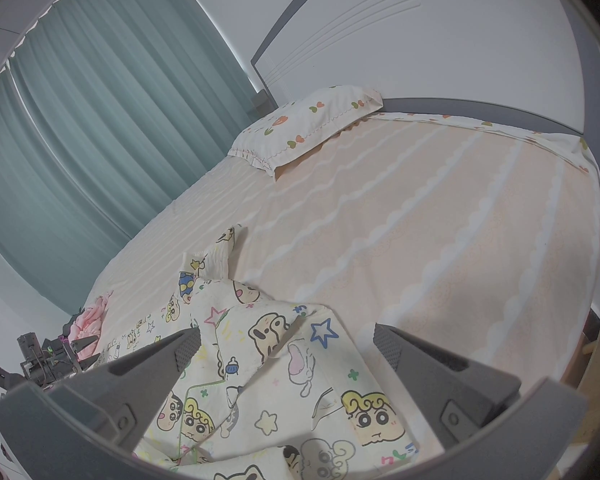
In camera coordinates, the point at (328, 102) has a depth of 437 mm.
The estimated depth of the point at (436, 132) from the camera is 284 mm.
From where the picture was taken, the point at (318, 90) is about 480 mm away.
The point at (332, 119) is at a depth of 447 mm.
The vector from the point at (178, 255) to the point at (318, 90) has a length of 625 mm.
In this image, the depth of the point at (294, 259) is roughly 236 mm.
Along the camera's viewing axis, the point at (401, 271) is 167 mm out.
